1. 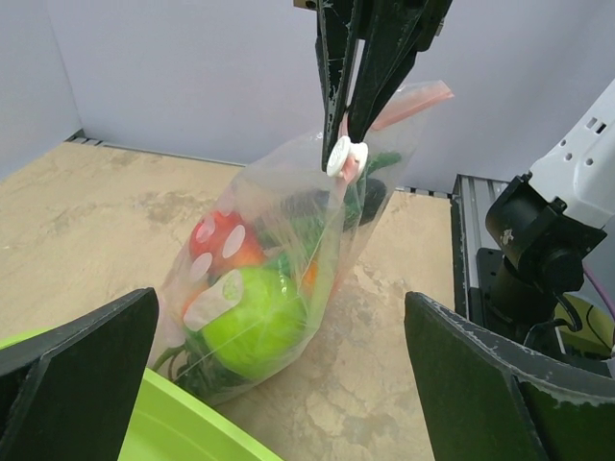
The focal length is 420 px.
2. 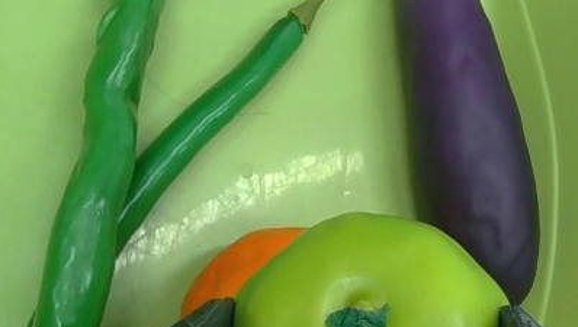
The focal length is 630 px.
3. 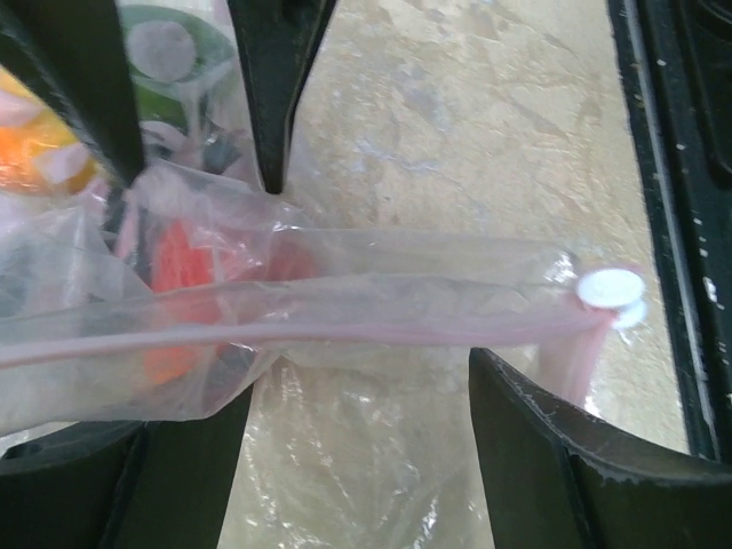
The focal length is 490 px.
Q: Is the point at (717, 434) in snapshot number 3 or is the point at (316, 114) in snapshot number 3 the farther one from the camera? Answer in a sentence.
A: Comparing the point at (717, 434) in snapshot number 3 with the point at (316, 114) in snapshot number 3, the object at greater depth is the point at (316, 114) in snapshot number 3.
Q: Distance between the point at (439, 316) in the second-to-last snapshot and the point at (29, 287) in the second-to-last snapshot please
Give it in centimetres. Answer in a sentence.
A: The straight-line distance between the point at (439, 316) in the second-to-last snapshot and the point at (29, 287) in the second-to-last snapshot is 15.7cm.
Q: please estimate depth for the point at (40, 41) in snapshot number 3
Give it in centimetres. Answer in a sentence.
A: Relative to the camera, the point at (40, 41) in snapshot number 3 sits at a depth of 11.2cm.
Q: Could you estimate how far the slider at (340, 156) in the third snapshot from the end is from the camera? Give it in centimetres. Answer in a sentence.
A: Along the camera's viewing axis, the slider at (340, 156) in the third snapshot from the end is 15.2cm out.
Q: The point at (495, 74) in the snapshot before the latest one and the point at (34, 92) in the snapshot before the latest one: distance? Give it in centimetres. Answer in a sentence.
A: The segment joining the point at (495, 74) in the snapshot before the latest one and the point at (34, 92) in the snapshot before the latest one has a length of 17.7cm.
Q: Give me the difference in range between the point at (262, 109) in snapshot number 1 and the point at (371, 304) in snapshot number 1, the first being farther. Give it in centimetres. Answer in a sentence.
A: Along the optical axis, the point at (262, 109) in snapshot number 1 is offset behind the point at (371, 304) in snapshot number 1 by 25.0cm.
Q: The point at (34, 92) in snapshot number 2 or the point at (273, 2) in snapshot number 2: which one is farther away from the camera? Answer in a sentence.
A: Of the point at (34, 92) in snapshot number 2 and the point at (273, 2) in snapshot number 2, the one farther from the camera is the point at (273, 2) in snapshot number 2.
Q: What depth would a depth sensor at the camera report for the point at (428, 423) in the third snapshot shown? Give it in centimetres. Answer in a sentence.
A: The distance between the camera and the point at (428, 423) in the third snapshot shown comes out to 18.9cm.
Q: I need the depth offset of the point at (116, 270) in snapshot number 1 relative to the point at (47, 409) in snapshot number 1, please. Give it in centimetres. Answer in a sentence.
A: Depth-wise, the point at (116, 270) in snapshot number 1 exceeds the point at (47, 409) in snapshot number 1 by 41.4cm.
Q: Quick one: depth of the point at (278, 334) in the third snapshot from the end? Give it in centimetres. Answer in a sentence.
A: The range from the camera to the point at (278, 334) in the third snapshot from the end is 26.3cm.
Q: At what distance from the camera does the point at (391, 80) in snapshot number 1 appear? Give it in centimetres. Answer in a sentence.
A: The point at (391, 80) in snapshot number 1 is at a depth of 19.0cm.
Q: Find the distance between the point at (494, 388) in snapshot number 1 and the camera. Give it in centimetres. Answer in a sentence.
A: The depth of the point at (494, 388) in snapshot number 1 is 8.1cm.
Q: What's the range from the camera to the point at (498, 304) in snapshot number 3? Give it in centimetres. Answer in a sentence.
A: The photo places the point at (498, 304) in snapshot number 3 at a depth of 19.9cm.
